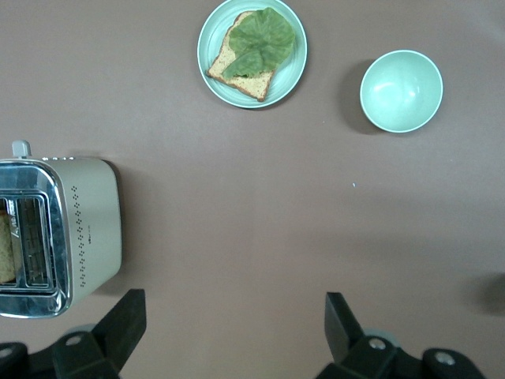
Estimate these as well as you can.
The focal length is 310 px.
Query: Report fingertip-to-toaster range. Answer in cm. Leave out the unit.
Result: 40.8
